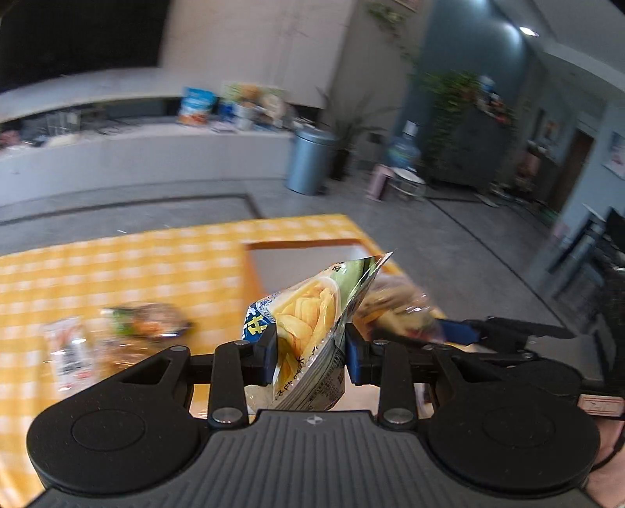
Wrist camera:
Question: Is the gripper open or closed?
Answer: The gripper is closed on an item held between its jaws.

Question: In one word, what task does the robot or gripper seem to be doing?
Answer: Grasping

Question: I want to know how far the spot at pixel column 513, row 70 is from the camera.
Answer: The spot at pixel column 513, row 70 has a depth from the camera of 2.37 meters.

Question: depth from camera for the chip packet seen at column 308, row 312
Answer: The chip packet seen at column 308, row 312 sits 0.14 meters from the camera.

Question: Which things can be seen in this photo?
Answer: In view are a black gripper, several snack packets, a yellow checked tablecloth, an orange-edged box, a bin, a TV, a water bottle and some plants.

